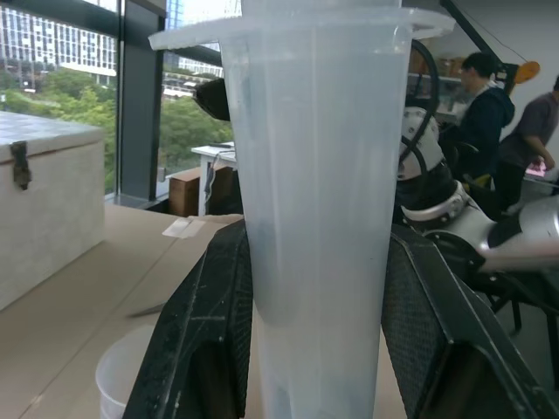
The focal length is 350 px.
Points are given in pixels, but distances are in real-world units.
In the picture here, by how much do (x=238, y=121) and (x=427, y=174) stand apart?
293 mm

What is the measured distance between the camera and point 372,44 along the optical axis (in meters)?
0.060

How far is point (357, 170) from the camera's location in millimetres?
68

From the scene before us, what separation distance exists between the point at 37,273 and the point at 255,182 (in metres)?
0.437

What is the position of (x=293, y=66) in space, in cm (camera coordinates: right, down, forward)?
(0.2, -2.6, 6.1)

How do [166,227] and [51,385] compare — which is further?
[166,227]

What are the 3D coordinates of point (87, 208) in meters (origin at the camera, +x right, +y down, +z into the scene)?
(-0.269, -0.005, 0.485)

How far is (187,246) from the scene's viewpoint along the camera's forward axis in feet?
1.847

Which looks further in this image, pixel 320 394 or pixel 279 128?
pixel 320 394

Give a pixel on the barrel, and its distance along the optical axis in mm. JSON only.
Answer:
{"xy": [314, 219], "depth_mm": 71}

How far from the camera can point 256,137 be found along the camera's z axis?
0.069m

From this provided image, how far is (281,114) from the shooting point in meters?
0.065

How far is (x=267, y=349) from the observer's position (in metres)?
0.094

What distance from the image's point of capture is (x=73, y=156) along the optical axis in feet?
1.398

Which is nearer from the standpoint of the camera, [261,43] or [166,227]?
[261,43]

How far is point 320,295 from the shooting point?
0.078 metres

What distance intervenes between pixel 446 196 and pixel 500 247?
0.068 metres

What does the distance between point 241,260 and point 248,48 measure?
4.3 cm
